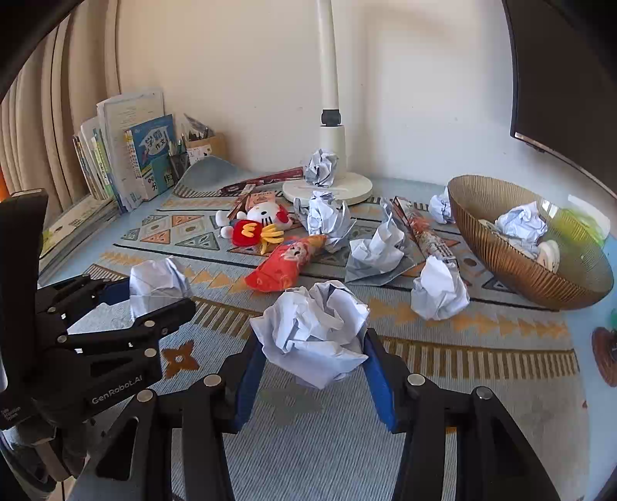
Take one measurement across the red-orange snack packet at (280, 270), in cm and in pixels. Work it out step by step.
Physical size ≈ 8.1 cm
Edge pixels: (259, 291), (317, 235)
Size in pixels = √((317 − 259)² + (291 − 235)²) = 81 px
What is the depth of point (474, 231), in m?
0.182
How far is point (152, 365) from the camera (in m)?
0.099
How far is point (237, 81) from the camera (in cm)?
38.7
